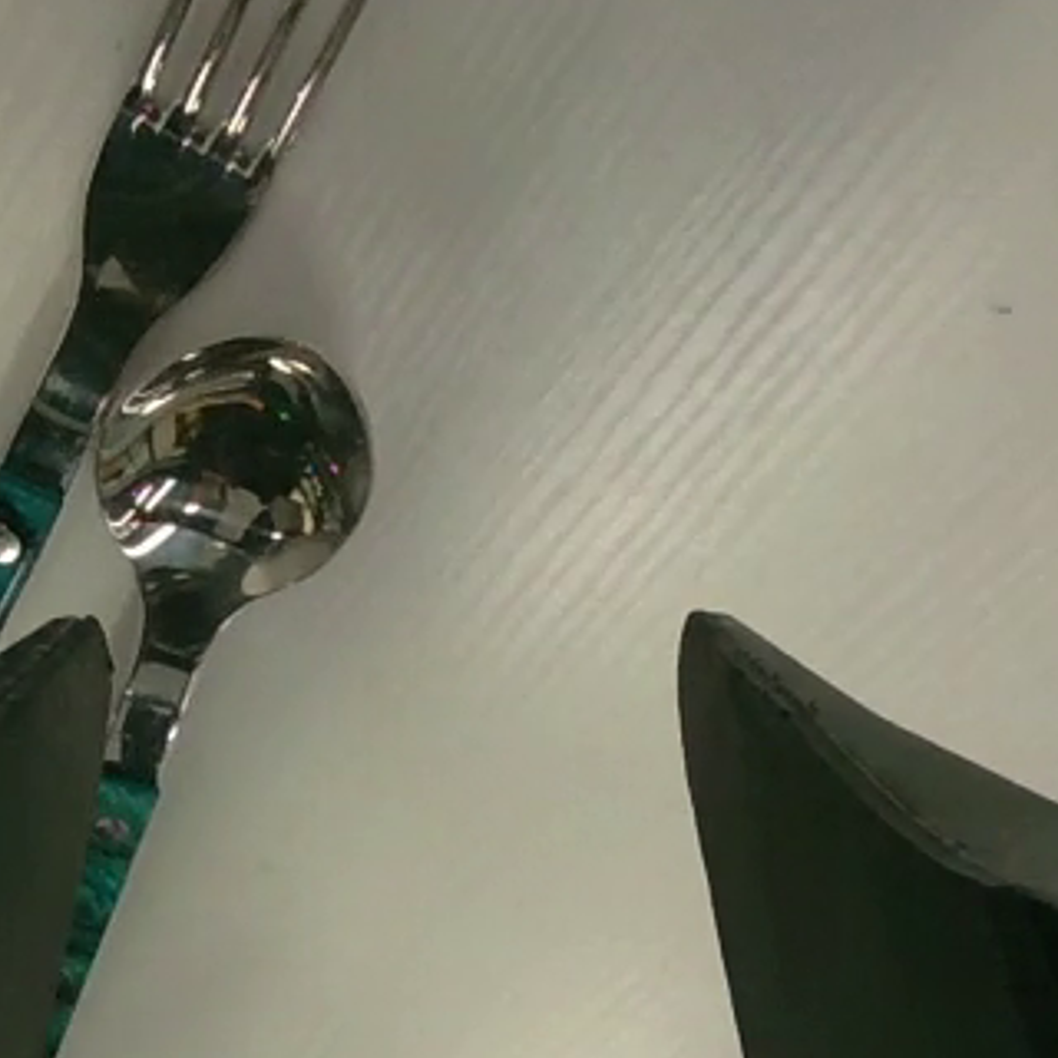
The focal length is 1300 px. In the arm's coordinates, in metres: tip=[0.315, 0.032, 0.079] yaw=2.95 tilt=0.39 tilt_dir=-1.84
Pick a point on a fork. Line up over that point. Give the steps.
Fork: at (183, 170)
Spot straight below the gripper: (381, 453)
Error right in the picture ~ -0.027 m
Error up in the picture ~ 0.041 m
Picture right, in the arm's axes = (cos(yaw), sin(yaw)) = (cos(2.95), sin(2.95)) = (-0.982, 0.190)
Picture up, in the arm's axes = (-sin(yaw), cos(yaw)) = (-0.190, -0.982)
Move = error right * picture right + error up * picture up = -0.027 * (-0.982, 0.190) + 0.041 * (-0.190, -0.982) = (0.019, -0.045) m
Goal = tip + move = (0.315, 0.032) + (0.019, -0.045) = (0.334, -0.013) m
Distance to move = sqrt(0.019**2 + (-0.045)**2) = 0.049 m
Lined up already (within 0.02 m)? 0.049 >= 0.02, so no
